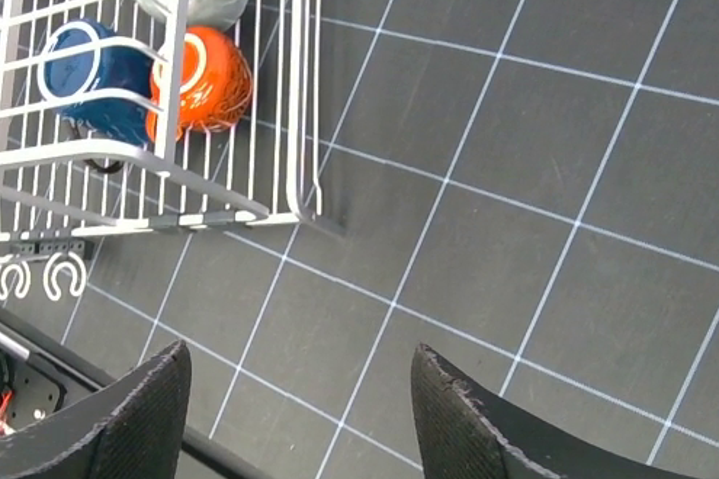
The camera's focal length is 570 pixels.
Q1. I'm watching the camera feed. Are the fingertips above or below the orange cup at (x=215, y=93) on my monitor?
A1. below

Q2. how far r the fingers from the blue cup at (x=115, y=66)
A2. 0.399 m

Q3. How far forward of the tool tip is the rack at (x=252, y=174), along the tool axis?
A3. 0.324 m

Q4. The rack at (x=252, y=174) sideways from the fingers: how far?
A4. left: 0.051 m

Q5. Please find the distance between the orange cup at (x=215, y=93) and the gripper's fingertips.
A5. 0.356 m

